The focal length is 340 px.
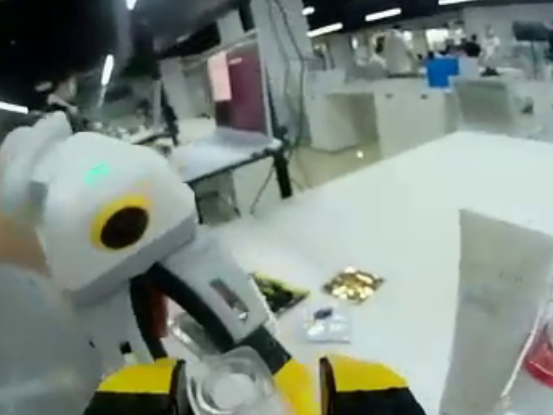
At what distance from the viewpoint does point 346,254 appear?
0.506 metres

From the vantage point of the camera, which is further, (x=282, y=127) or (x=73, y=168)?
(x=282, y=127)

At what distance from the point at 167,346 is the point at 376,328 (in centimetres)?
24.8

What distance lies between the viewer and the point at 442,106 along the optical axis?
7.422ft

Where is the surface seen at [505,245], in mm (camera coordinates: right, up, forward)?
(112, -18, 138)

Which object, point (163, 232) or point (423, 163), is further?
point (423, 163)

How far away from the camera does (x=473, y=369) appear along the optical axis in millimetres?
165

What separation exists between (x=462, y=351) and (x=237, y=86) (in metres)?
0.738

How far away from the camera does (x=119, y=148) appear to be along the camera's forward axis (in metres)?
0.128

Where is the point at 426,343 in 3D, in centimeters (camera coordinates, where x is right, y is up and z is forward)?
(15.6, -13.8, 30.7)

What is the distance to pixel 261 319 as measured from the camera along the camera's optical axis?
16.2 centimetres

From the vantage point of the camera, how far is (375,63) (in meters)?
4.151

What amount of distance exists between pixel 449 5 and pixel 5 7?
569.3 cm

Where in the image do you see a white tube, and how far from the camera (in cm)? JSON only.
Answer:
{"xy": [487, 306], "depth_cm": 15.2}

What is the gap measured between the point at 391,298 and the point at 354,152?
334.8 centimetres

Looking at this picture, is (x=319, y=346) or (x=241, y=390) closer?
(x=241, y=390)

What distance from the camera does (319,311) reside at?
39.6 centimetres

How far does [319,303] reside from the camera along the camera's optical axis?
0.411m
